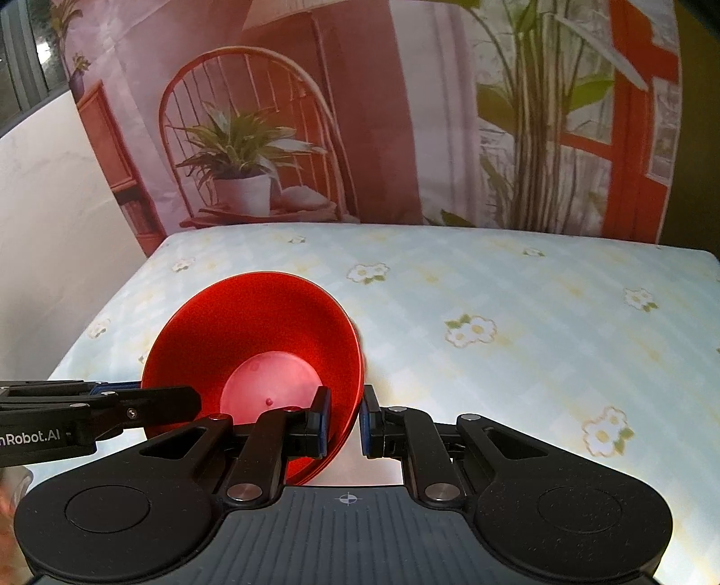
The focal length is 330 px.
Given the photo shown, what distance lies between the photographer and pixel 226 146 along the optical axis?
0.546 meters

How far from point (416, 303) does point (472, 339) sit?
0.071 m

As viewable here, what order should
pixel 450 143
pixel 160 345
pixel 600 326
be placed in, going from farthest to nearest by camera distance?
pixel 450 143 > pixel 600 326 > pixel 160 345

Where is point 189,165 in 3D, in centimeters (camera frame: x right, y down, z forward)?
(-32.9, -31.7, 61.0)

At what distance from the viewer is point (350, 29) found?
0.330 metres

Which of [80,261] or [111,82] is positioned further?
[80,261]

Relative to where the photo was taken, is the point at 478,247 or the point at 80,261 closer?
the point at 478,247

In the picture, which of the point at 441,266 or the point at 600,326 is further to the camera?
the point at 441,266

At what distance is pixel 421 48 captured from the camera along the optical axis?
1.060 feet

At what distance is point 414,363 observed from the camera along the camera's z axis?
0.904 ft

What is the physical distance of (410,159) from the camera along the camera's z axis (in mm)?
453

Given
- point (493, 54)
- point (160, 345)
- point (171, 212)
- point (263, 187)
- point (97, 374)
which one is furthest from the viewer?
point (171, 212)

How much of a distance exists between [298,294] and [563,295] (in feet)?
0.878

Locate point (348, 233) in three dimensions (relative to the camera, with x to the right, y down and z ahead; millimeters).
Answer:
(5, -112, 459)

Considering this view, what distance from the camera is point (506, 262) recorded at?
0.345m

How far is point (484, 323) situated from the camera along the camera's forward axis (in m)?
0.289

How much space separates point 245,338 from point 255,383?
3.0 cm

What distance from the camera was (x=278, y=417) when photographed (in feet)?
0.297

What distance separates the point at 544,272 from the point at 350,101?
34.8 centimetres

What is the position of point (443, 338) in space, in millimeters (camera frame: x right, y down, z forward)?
(87, 21, 287)

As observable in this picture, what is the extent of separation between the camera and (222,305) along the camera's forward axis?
0.672 feet

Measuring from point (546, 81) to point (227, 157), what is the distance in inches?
21.67

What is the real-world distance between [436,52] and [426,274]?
294 millimetres
